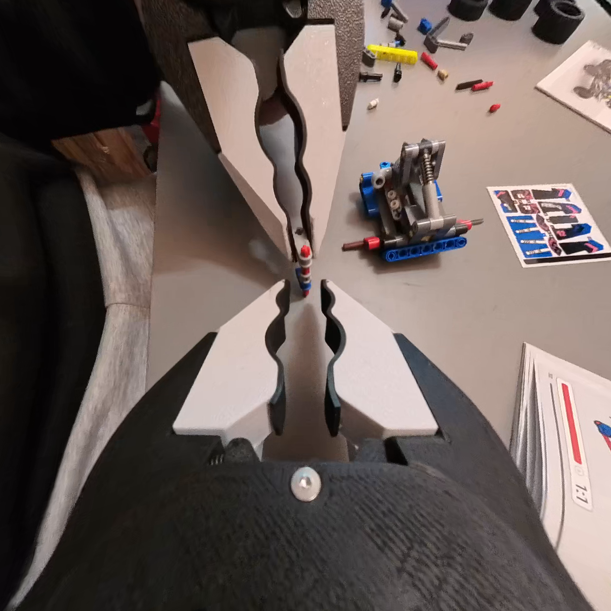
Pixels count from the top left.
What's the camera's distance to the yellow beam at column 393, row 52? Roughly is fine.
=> Around 27 cm.
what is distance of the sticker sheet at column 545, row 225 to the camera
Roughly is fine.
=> The depth is 21 cm.
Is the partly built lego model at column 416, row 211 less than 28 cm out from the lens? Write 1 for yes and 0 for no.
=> 1
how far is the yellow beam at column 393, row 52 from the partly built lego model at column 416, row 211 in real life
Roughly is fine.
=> approx 23 cm
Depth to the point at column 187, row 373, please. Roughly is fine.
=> Around 8 cm.
